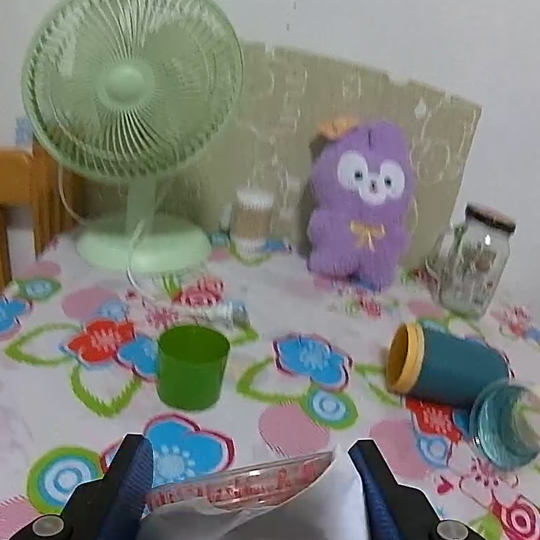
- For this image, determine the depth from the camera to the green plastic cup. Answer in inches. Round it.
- Around 12 inches
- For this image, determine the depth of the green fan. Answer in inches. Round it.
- Around 13 inches
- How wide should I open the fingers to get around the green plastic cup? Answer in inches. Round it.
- Around 2 inches
